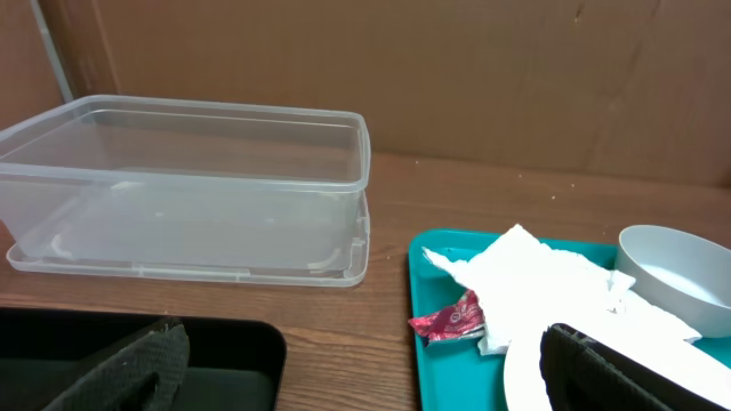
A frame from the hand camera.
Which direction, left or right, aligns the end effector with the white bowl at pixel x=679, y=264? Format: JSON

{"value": "right"}

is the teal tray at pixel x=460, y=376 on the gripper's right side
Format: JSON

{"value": true}

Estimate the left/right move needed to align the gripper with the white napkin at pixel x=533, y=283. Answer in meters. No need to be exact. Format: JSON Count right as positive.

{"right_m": 0.15}

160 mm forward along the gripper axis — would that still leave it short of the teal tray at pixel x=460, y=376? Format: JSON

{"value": false}

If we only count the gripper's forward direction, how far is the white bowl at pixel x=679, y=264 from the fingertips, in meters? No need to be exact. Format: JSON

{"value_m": 0.24}

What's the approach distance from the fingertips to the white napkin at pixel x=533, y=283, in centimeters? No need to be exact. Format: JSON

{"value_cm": 20}

